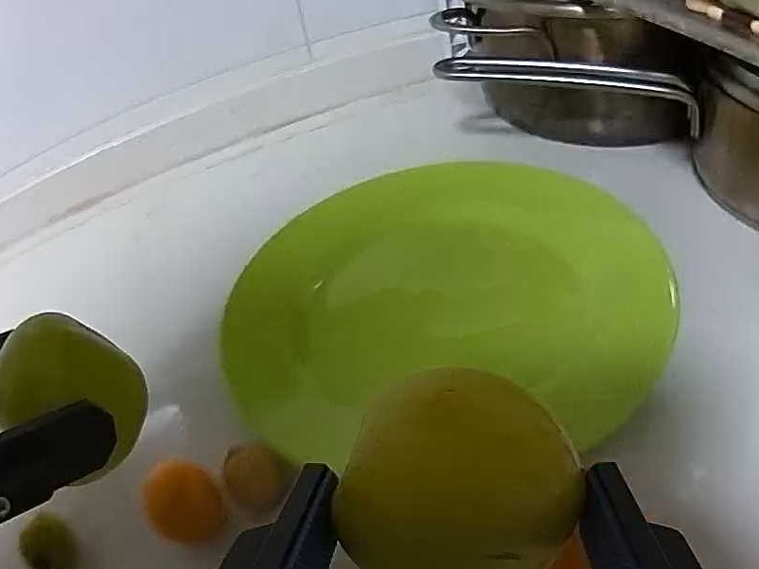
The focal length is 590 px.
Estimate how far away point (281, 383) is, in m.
0.249
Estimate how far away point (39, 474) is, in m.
0.103
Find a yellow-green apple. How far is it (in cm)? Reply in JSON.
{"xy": [458, 488], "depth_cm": 9.7}
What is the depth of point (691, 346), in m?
0.256
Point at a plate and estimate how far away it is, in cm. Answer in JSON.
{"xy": [451, 302], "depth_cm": 28.8}
